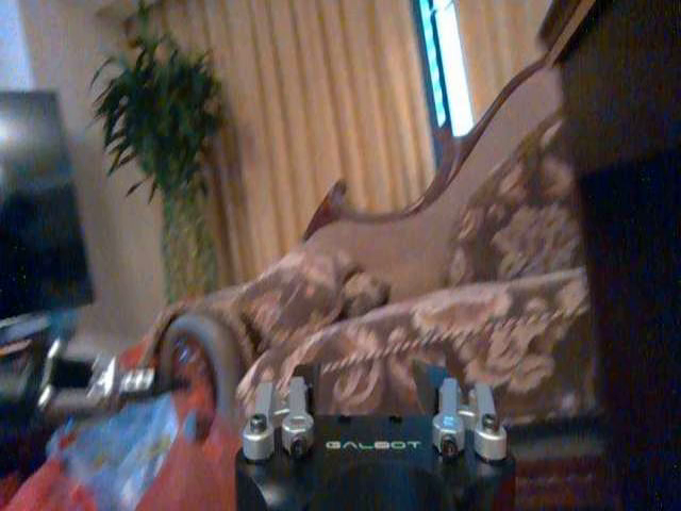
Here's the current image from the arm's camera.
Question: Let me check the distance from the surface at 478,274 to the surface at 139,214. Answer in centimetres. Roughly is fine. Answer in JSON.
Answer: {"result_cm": 237}

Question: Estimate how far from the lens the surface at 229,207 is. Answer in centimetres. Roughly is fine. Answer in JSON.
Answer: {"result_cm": 276}

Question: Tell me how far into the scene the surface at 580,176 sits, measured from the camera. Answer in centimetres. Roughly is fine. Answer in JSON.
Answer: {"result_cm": 46}

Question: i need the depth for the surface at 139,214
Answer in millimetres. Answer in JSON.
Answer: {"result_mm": 2535}

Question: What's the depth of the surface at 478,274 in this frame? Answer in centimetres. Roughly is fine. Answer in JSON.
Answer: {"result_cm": 134}

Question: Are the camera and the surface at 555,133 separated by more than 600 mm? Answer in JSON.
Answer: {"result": true}

